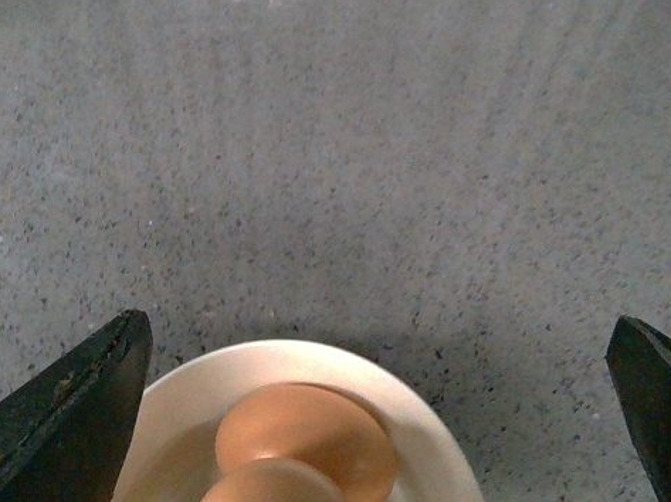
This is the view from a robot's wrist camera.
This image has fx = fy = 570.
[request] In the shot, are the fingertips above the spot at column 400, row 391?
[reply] yes
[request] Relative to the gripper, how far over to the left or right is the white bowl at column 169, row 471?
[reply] left 2.2 inches
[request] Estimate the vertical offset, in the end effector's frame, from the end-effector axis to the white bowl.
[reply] down 3.4 inches
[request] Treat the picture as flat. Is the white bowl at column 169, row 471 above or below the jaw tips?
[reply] below
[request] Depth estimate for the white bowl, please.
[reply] 6.8 inches
